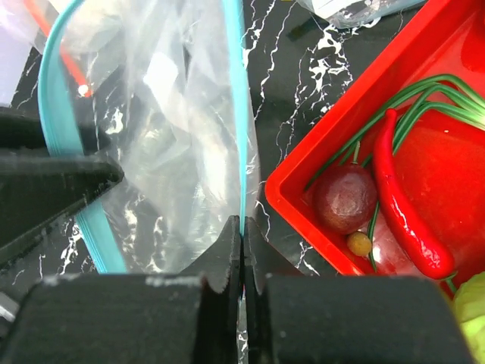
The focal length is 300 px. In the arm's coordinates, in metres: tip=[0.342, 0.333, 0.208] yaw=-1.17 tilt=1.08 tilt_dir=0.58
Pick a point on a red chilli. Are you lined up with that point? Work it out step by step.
Red chilli: at (428, 253)
Spot straight below the gripper: (301, 232)
Offset right in the image ~ 0.115 m
Offset up in the image ~ -0.021 m
Image right, in the arm's axes = (cos(yaw), sin(yaw)) = (cos(-1.17), sin(-1.17)) = (0.390, -0.921)
Image up, in the arm's axes = (-sin(yaw), cos(yaw)) = (0.921, 0.390)
Move = offset right * image right + offset up * image up = 0.115 * (0.390, -0.921) + (-0.021) * (0.921, 0.390) = (0.026, -0.114) m
Target = tip + move = (0.342, 0.333) + (0.026, -0.114) = (0.368, 0.219) m
Length of the move = sqrt(0.026**2 + (-0.114)**2) = 0.117 m
Lined up (within 0.02 m)? 0.117 >= 0.02, so no
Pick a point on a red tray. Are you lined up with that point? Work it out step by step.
Red tray: at (440, 159)
Spot straight below the gripper: (301, 232)
Offset right in the image ~ 0.140 m
Offset up in the image ~ 0.068 m
Image right, in the arm's axes = (cos(yaw), sin(yaw)) = (cos(-1.17), sin(-1.17)) = (0.390, -0.921)
Image up, in the arm's axes = (-sin(yaw), cos(yaw)) = (0.921, 0.390)
Move = offset right * image right + offset up * image up = 0.140 * (0.390, -0.921) + 0.068 * (0.921, 0.390) = (0.117, -0.102) m
Target = tip + move = (0.342, 0.333) + (0.117, -0.102) = (0.459, 0.231) m
Length of the move = sqrt(0.117**2 + (-0.102)**2) = 0.155 m
Lined up (within 0.02 m)? 0.155 >= 0.02, so no
